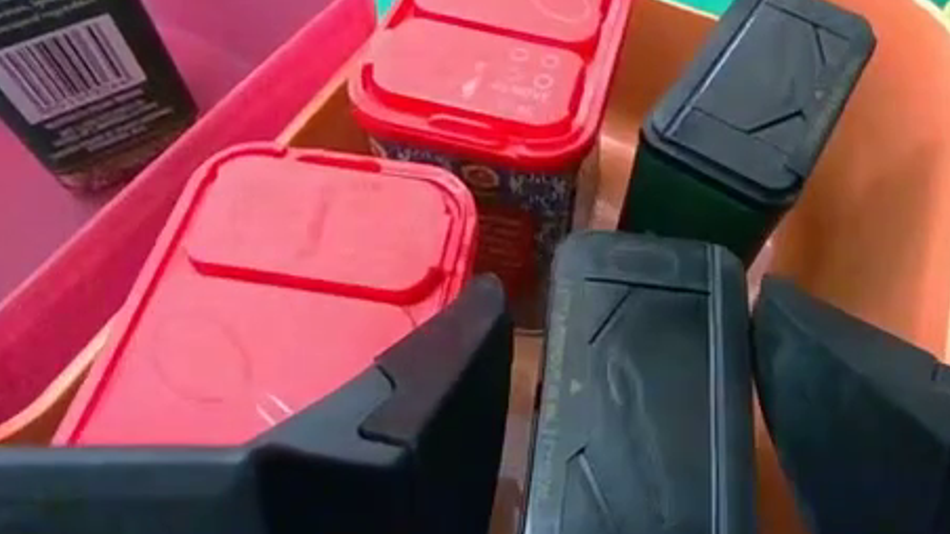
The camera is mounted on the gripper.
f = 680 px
Input: With col = int(2 * x / width), which index would the black spice box at (633, 377) get, column 0 or column 1?
Output: Column 1
Input: If the camera pans steadily, which direction, right or left, makes the orange tray at (938, 85) drop out of view soonest?
Output: Left
